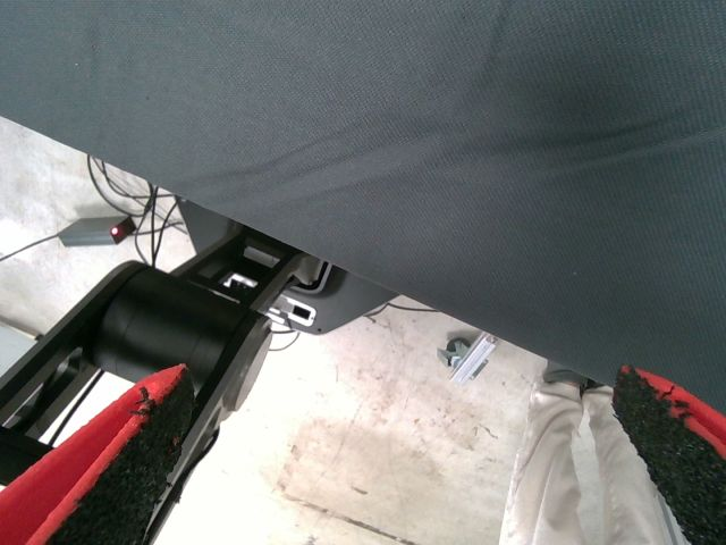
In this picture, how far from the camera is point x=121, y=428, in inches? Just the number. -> 2.9
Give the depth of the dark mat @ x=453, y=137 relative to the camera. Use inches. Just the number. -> 5.3
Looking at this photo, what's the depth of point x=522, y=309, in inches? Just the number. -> 6.4
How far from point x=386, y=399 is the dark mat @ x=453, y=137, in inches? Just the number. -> 59.4
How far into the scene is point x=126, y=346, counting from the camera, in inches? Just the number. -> 17.0
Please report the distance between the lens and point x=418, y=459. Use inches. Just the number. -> 68.6
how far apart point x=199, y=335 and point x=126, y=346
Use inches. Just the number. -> 2.8
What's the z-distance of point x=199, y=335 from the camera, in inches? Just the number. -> 17.3
